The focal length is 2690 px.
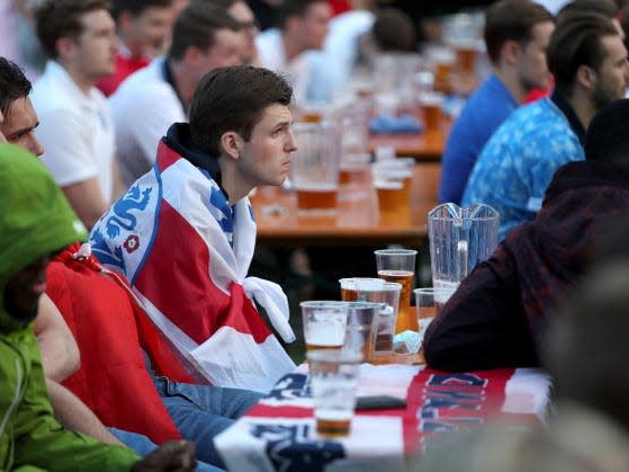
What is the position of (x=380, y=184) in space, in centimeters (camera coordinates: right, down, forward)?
(26, -20, 1038)

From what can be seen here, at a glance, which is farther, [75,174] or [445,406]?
[75,174]

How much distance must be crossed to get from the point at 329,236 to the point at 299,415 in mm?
4945

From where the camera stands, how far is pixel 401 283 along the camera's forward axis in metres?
6.52

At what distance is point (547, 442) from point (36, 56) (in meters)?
13.9

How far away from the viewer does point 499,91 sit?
11174 mm

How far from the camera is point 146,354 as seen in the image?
6554 mm

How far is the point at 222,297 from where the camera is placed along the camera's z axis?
690 centimetres

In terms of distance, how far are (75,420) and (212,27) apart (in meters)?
6.97

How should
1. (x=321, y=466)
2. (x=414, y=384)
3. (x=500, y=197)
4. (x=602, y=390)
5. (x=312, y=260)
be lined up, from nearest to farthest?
(x=602, y=390) < (x=321, y=466) < (x=414, y=384) < (x=500, y=197) < (x=312, y=260)

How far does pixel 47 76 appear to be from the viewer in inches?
448

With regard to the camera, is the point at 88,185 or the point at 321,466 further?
the point at 88,185

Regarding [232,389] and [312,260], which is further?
[312,260]

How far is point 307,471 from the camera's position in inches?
175

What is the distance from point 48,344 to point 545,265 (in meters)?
1.02

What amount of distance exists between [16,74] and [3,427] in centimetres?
202

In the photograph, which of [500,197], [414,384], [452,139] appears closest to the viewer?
[414,384]

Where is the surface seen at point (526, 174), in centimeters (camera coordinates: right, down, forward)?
(71, -21, 897)

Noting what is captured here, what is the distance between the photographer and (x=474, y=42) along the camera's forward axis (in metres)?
20.8

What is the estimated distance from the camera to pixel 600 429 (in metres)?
2.56

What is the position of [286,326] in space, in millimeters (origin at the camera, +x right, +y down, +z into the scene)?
(-73, 232, 6926)

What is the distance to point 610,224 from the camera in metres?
5.34

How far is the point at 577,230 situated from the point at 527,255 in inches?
6.1
